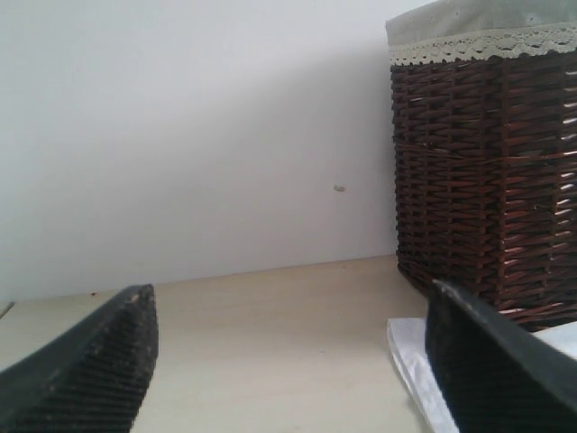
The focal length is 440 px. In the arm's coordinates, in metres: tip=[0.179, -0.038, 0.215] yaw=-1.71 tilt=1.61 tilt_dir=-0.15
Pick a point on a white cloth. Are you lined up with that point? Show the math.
White cloth: at (445, 31)
Spot straight below the gripper: below the image
Gap right in the image ~ 0.162 m
Gap up in the image ~ 0.367 m
Image right, in the arm's axes = (cos(yaw), sin(yaw)) = (cos(-1.71), sin(-1.71)) = (-0.139, -0.990)
Image up, in the arm's axes = (-sin(yaw), cos(yaw)) = (0.990, -0.139)
Move = gap right * image right + gap up * image up = 0.162 * (-0.139, -0.990) + 0.367 * (0.990, -0.139) = (0.341, -0.211) m
New position = tip + move = (0.179, -0.038) + (0.341, -0.211) = (0.520, -0.249) m
Distance to move = sqrt(0.341**2 + (-0.211)**2) = 0.401 m
Lined up (within 0.02 m)? 0.401 >= 0.02, so no
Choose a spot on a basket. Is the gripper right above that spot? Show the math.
Basket: at (485, 113)
Spot straight below the gripper: below the image
Gap right in the image ~ 0.190 m
Gap up in the image ~ 0.325 m
Image right, in the arm's axes = (cos(yaw), sin(yaw)) = (cos(-1.71), sin(-1.71)) = (-0.139, -0.990)
Image up, in the arm's axes = (-sin(yaw), cos(yaw)) = (0.990, -0.139)
Move = gap right * image right + gap up * image up = 0.190 * (-0.139, -0.990) + 0.325 * (0.990, -0.139) = (0.295, -0.233) m
New position = tip + move = (0.179, -0.038) + (0.295, -0.233) = (0.474, -0.271) m
Distance to move = sqrt(0.295**2 + (-0.233)**2) = 0.376 m
Lined up (within 0.02 m)? 0.376 >= 0.02, so no
